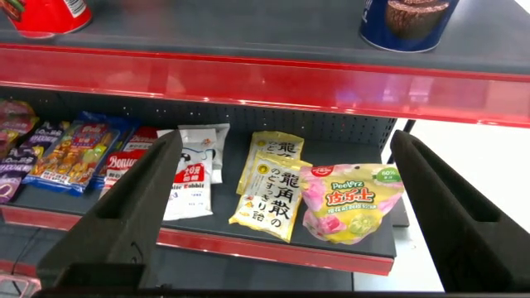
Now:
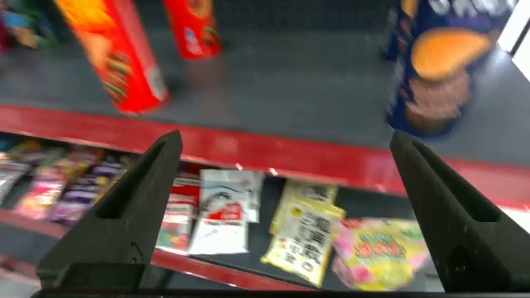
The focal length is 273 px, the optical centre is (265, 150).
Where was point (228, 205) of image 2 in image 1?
[188, 167]
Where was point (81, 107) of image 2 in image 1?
out of view
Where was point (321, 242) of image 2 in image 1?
[290, 197]
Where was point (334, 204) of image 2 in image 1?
[302, 159]
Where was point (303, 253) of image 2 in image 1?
[272, 210]
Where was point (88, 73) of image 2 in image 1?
out of view
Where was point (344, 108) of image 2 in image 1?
[314, 24]
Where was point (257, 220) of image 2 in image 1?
[220, 180]
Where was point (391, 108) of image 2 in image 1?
[366, 13]
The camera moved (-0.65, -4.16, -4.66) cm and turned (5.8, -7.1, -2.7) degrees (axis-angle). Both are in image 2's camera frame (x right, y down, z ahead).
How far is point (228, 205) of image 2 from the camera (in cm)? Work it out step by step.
Match in image 1: (188, 167)
Lens distortion: small
Without the rotation = (188, 167) rotated by (-5.8, 7.1, 2.7) degrees = (222, 191)
Disparity in y = 191 − 205 = -14 px
Pixels from centre = 191 − 150 = 41 px
Depth = (focal length × move down − pixels from centre × move ahead) / disparity = (273 × (-4.16) − 41 × (-4.66)) / (-14) = (-1135.68 − (-191.06)) / (-14) = -944.62 / (-14) = 67.5 cm
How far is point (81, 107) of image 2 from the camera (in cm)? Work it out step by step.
Match in image 1: out of view, so can't triangulate
Depth by eye ≈ 35.6 cm
